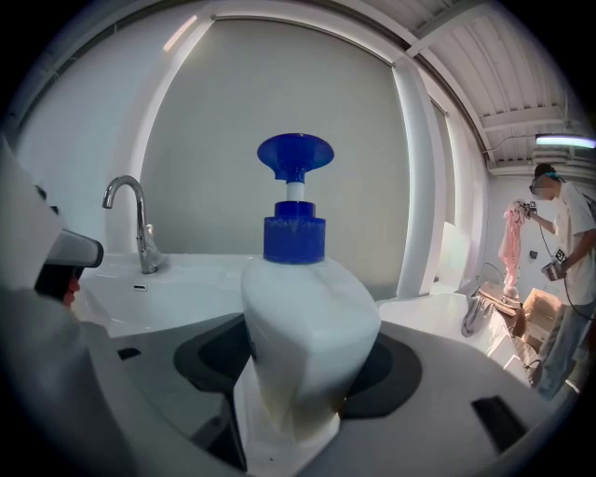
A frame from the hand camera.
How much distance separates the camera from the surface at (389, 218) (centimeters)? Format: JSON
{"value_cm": 79.2}
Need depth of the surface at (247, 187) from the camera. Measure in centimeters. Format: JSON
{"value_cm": 55.1}
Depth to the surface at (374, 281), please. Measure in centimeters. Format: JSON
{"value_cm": 83.5}
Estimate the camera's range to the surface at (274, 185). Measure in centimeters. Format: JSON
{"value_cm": 58.1}
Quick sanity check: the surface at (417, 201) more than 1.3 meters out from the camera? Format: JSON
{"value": false}
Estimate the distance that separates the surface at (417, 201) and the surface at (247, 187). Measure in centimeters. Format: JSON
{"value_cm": 106.3}
